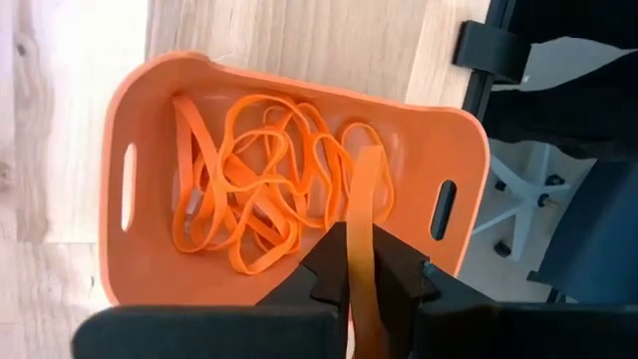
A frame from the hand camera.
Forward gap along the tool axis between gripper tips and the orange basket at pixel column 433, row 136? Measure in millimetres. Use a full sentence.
The approach-axis offset between the TCP and the orange basket is 66 millimeters.
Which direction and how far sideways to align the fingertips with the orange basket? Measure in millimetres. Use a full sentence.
To line the gripper up with the orange basket, it needs to move 46 millimeters to the right.
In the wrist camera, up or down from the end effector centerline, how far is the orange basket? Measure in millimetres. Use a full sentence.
According to the wrist camera, the orange basket sits relative to the claw's center line at 22 millimeters up.
